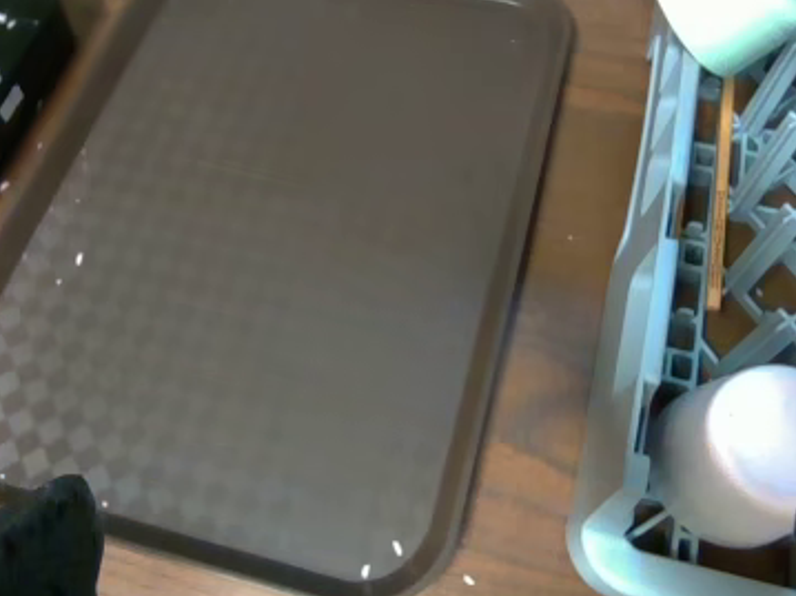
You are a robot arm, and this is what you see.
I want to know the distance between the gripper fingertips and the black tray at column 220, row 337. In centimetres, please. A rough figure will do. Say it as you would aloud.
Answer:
Thirty-two centimetres
